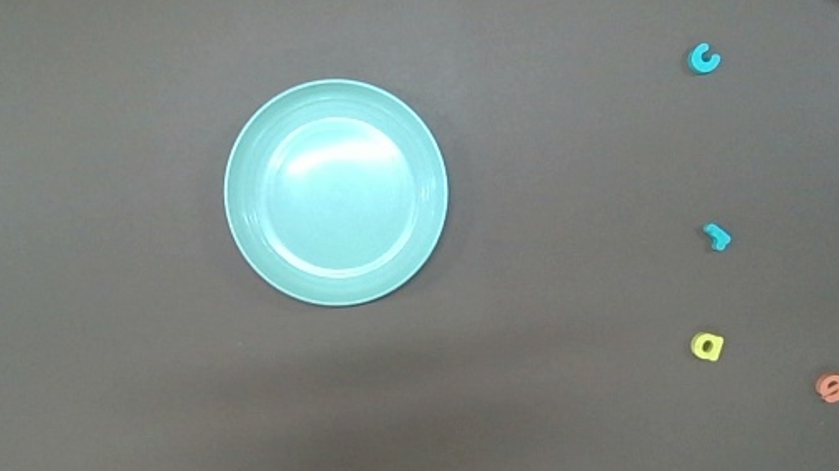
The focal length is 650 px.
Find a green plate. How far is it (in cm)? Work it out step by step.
Position in the image: (337, 193)
Endpoints: (335, 79), (335, 305)
Span in the image = 305 - 79 = 226 px
True span ~ 19.7 cm
Depth = focal length * true span / span in the image = 650 * 19.7 / 226 = 56.7 cm
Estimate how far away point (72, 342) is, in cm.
61.7
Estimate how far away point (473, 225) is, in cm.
59.5
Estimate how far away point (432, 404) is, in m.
0.617
